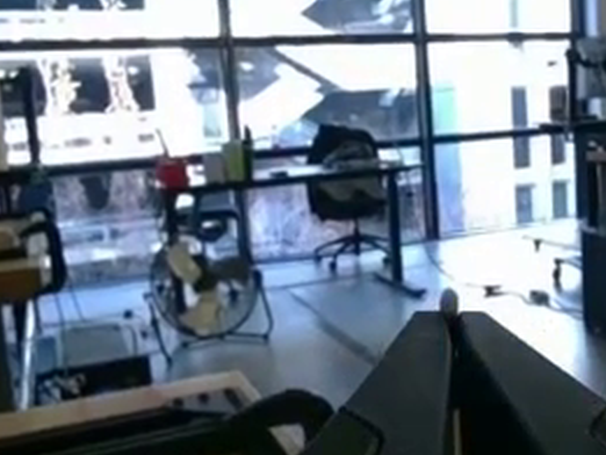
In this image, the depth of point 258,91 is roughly 4792 millimeters.
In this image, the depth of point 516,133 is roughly 5087 millimeters.
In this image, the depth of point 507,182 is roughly 5116 millimeters.
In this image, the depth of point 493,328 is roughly 96 millimeters.
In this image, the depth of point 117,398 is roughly 652 millimeters.
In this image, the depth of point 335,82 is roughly 4879 millimeters.
